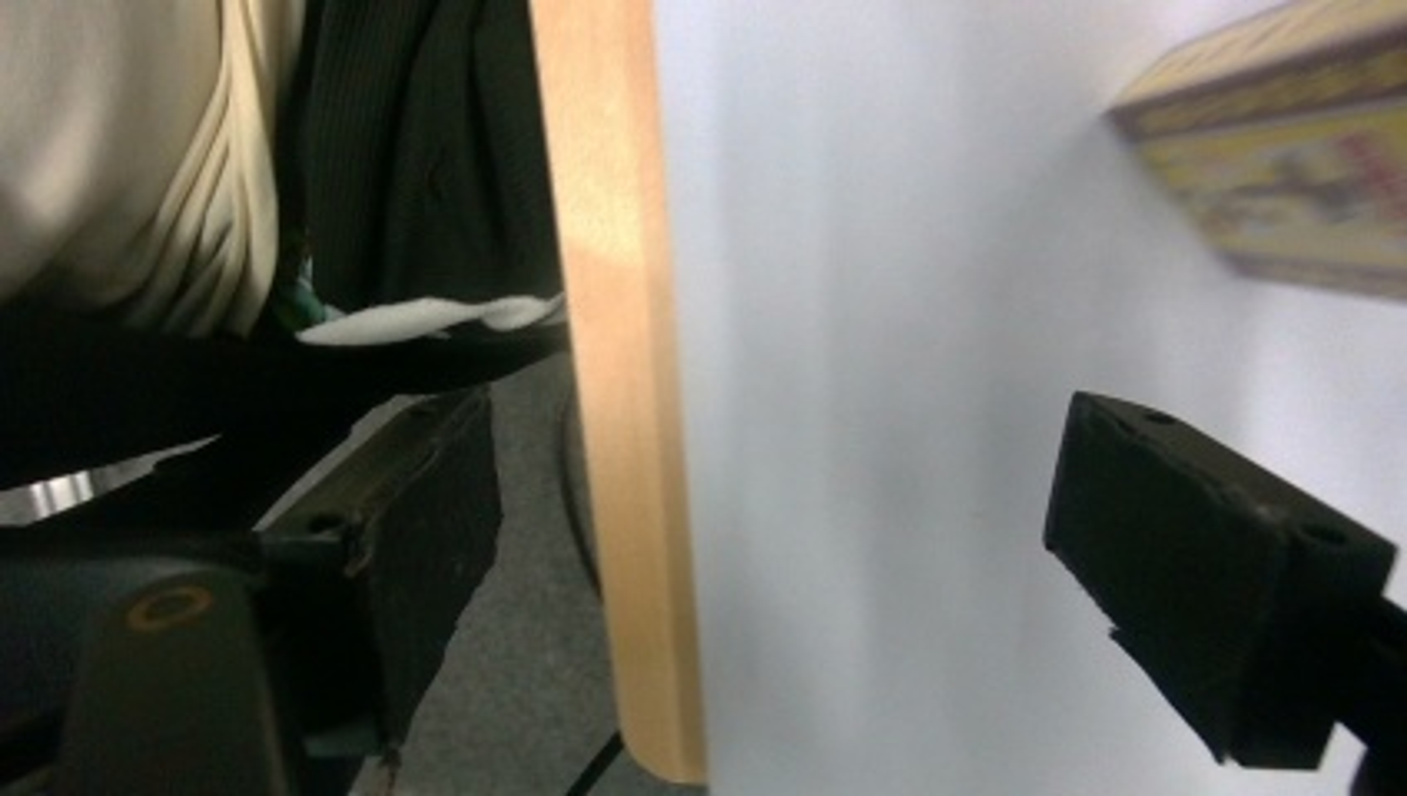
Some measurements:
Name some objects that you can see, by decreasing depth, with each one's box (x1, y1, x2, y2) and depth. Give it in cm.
black ribbed fabric: [302, 0, 561, 308], 24.1 cm
beige cloth: [0, 0, 302, 335], 22.7 cm
yellow cardboard box: [1112, 0, 1407, 298], 13.2 cm

